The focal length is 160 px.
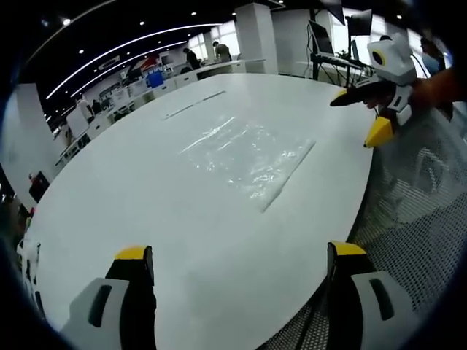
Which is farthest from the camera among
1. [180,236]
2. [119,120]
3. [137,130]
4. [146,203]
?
[119,120]

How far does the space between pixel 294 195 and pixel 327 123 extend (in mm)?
235

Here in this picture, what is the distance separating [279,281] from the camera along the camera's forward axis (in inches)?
4.73

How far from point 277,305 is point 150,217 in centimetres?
19.8

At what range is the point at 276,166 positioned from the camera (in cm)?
23.0

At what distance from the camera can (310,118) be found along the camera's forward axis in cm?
32.7

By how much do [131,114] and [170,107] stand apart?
0.423 metres

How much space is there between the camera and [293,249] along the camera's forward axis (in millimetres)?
141

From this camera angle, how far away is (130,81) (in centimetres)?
345.8

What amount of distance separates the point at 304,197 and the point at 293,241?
2.40 inches

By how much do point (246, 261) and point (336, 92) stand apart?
2.284ft

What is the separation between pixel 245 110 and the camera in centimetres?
40.4

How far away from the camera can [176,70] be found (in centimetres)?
300.1

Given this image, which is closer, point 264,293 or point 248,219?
point 264,293

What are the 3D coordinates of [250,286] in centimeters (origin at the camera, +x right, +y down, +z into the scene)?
(1.2, 10.7, 12.2)

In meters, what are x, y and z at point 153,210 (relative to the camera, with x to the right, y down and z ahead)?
(-0.127, 0.052, 0.203)

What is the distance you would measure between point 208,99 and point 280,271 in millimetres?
595

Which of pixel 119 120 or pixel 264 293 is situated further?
pixel 119 120

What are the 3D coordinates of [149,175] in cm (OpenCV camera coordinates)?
(-17.3, -0.2, 26.5)

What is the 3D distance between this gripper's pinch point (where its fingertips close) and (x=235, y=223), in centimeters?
5.1

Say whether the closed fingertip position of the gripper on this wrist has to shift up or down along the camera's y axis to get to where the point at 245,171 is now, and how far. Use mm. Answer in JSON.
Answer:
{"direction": "up", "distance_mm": 58}

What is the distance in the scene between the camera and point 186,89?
2.757 ft

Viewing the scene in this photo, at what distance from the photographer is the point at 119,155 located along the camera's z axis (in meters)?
0.364

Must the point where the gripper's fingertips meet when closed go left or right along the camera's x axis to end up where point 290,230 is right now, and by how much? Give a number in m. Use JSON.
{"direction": "right", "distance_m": 0.060}

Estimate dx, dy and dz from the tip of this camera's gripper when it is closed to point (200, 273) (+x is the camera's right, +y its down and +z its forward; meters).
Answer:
(-0.038, 0.053, 0.012)

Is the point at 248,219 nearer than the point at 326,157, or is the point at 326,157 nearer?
the point at 248,219

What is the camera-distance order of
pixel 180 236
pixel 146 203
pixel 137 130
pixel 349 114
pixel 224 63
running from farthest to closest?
pixel 224 63 → pixel 137 130 → pixel 349 114 → pixel 146 203 → pixel 180 236
